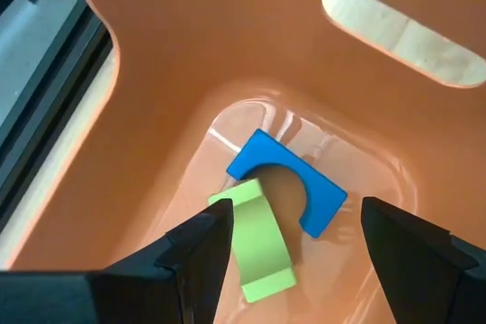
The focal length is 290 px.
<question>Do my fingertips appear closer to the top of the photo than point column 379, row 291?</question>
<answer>Yes</answer>
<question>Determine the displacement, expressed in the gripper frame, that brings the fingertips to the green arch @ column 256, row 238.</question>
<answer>Left 1.8 cm; down 3.5 cm; forward 3.7 cm</answer>
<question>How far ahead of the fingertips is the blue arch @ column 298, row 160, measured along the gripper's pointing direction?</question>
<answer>4.9 cm</answer>
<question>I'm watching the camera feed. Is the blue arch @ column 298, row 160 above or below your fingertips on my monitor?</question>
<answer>Above</answer>
